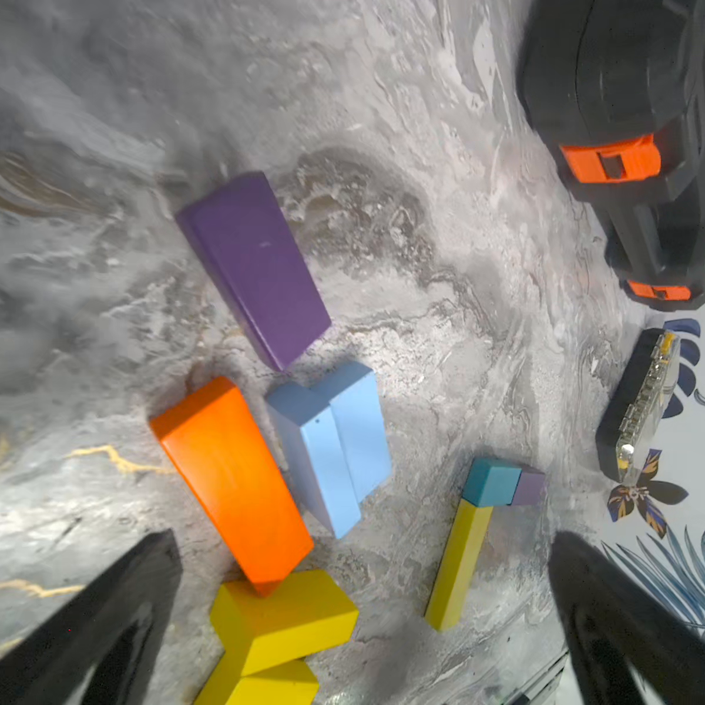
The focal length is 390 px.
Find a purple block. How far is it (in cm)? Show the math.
Pixel: (237, 228)
Edges: (216, 191), (310, 344)
Apparent size = sqrt((310 - 216)^2 + (344 - 191)^2) = 180 px
Physical size: about 5.9 cm
Distance = focal length * physical size / apparent size = 390 * 5.9 / 180 = 12.8 cm
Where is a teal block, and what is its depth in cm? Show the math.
Pixel: (491, 483)
Edges: (485, 506), (497, 459)
Apparent size = sqrt((497 - 485)^2 + (506 - 459)^2) = 49 px
Physical size: about 3.4 cm
Distance = focal length * physical size / apparent size = 390 * 3.4 / 49 = 27.1 cm
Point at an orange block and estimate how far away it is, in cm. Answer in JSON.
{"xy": [209, 434], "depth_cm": 13.3}
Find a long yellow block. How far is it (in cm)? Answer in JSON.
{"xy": [472, 520], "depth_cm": 28.8}
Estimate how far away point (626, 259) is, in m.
0.377
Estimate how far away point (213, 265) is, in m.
0.124
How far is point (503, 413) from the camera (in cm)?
31.6
